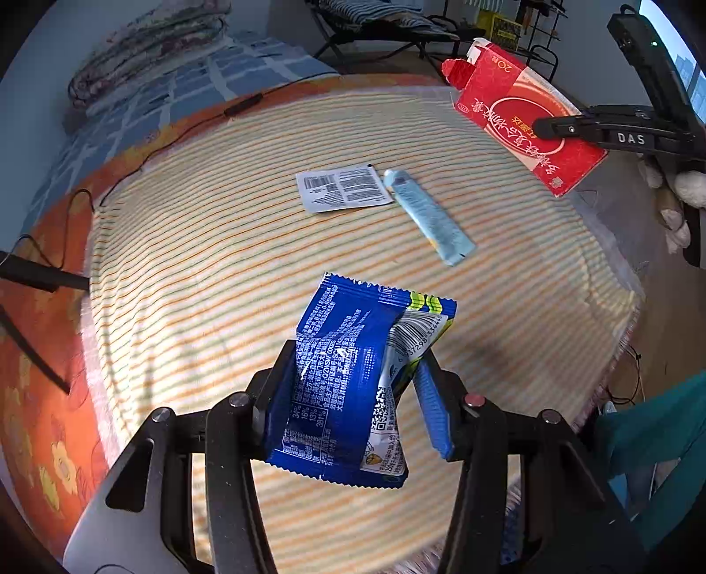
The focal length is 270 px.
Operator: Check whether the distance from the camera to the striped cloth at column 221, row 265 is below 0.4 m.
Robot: yes
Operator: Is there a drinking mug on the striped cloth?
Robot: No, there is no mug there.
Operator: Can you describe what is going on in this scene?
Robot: A black gripper in the foreground holds a shiny blue snack packet above a striped cloth, on which a white label-like packet and a light blue stick packet are lying. Another black gripper, at the upper right, holds an open red box. A bed with blue bedding and a folded floral quilt is in the background.
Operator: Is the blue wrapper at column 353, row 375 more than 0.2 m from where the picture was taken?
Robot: no
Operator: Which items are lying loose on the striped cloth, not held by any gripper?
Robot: A white printed packet and a light blue stick packet
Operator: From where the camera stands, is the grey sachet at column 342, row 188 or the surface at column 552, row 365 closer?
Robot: the surface at column 552, row 365
